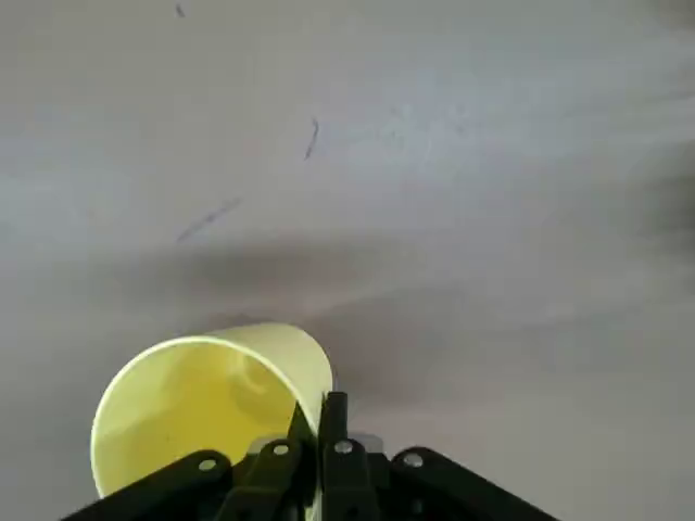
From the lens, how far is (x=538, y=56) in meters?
0.223

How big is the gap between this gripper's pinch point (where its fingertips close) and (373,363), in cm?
9.6

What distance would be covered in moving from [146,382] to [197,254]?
0.314 feet

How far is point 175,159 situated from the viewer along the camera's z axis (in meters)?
0.233

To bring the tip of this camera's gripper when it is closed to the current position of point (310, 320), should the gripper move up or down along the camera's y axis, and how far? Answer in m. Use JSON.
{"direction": "up", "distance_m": 0.021}

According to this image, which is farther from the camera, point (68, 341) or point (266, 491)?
point (68, 341)

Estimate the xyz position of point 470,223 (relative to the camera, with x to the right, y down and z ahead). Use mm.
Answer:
(69, -22, 236)

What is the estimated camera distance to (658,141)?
0.229 metres

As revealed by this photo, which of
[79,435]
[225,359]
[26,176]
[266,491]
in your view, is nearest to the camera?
[266,491]

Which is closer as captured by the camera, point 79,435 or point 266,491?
point 266,491

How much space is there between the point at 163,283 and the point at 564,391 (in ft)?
0.806

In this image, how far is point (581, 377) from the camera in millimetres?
249

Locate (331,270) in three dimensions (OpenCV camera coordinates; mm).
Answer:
(-10, 5, 241)

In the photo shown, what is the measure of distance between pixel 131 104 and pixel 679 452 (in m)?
0.380

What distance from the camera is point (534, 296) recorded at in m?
0.242

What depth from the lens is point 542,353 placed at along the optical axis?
24.7 centimetres

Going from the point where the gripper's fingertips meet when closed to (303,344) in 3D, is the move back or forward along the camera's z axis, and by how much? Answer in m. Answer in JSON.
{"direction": "forward", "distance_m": 0.051}

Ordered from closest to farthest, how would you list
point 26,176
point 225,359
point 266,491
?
point 266,491
point 225,359
point 26,176

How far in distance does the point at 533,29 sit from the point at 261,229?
182 millimetres

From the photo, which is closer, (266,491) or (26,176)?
(266,491)

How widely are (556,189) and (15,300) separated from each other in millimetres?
319

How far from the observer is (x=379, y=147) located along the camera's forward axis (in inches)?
9.09

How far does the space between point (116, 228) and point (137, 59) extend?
9.4 cm

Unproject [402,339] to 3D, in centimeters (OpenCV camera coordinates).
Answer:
(3.1, 4.5, 24.7)

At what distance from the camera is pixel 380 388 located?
0.824 ft

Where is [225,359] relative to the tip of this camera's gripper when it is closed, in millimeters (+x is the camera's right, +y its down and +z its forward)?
(-54, -5, 58)

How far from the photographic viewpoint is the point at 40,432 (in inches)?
10.16
